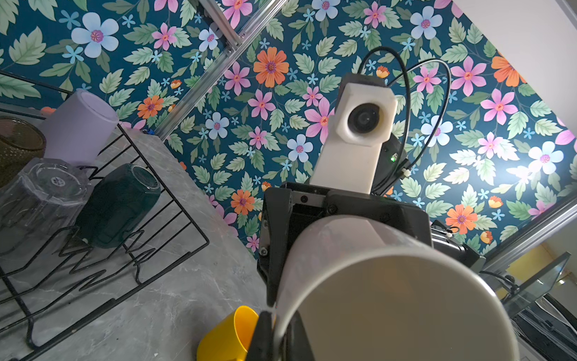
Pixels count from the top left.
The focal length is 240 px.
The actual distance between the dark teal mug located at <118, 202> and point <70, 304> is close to 0.13 m.
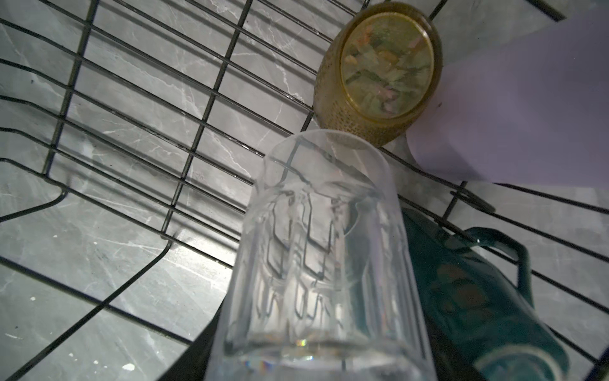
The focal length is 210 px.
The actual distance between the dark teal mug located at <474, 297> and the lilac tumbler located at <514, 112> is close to 0.08 m.
